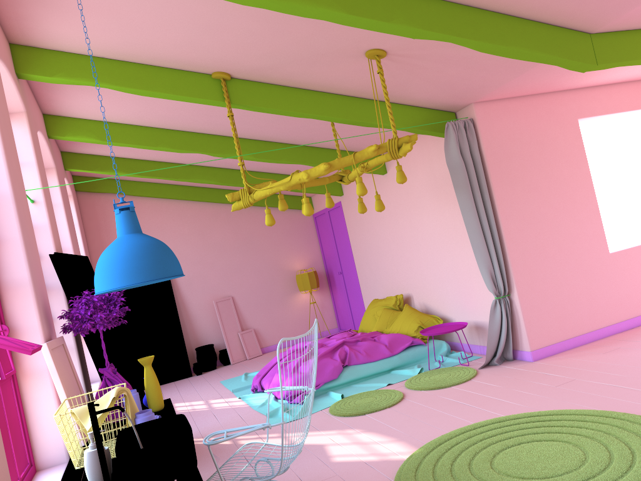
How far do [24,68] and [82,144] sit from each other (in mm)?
3287

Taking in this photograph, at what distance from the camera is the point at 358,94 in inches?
237

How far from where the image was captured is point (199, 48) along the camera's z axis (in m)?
5.02

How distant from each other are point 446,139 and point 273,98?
1.96 metres

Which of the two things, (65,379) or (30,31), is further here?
(30,31)

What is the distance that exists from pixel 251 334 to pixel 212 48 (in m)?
7.03

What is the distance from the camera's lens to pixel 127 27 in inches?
184

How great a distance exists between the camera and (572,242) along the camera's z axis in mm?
6428

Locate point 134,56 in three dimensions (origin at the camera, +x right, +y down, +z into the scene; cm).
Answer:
(-175, -179, 521)

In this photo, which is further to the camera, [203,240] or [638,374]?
[203,240]

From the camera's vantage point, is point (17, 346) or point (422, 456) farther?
point (422, 456)

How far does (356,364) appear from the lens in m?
7.03

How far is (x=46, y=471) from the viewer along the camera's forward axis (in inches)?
134

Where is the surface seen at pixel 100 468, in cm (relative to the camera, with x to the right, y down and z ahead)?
(-103, 103, 259)

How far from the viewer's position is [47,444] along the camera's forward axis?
11.5ft

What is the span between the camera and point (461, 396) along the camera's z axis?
17.8 ft

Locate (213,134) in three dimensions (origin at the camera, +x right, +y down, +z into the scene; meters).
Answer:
(-1.45, -1.52, 7.56)

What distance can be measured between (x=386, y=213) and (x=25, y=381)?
607 centimetres

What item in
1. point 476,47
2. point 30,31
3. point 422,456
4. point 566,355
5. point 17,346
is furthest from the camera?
point 566,355

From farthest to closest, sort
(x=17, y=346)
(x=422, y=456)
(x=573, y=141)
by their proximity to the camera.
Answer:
(x=573, y=141)
(x=422, y=456)
(x=17, y=346)

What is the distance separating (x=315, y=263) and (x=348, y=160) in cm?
687

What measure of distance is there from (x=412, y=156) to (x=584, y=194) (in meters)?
2.22

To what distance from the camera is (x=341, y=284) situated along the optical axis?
1108 cm
